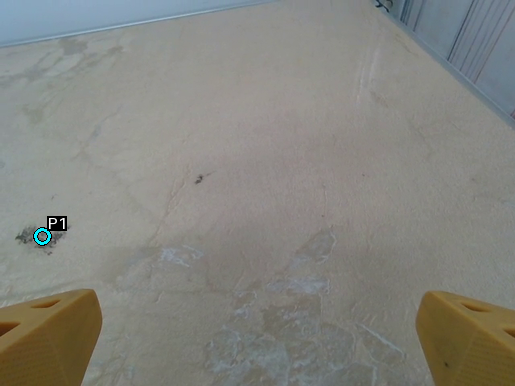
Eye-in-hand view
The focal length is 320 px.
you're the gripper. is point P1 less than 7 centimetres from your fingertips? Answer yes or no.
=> no
